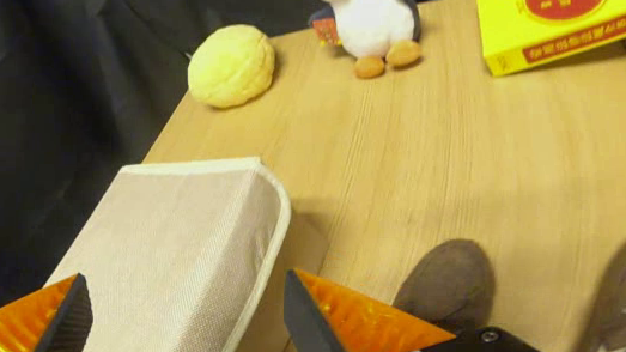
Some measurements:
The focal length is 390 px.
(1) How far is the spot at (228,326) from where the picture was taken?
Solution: 26.8cm
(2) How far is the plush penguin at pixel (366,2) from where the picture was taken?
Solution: 54.2cm
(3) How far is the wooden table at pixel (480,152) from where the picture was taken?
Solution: 43.8cm
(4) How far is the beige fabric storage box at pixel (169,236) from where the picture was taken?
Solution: 30.2cm
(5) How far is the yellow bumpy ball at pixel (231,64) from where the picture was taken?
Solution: 63.6cm
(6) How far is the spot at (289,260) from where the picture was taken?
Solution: 36.1cm
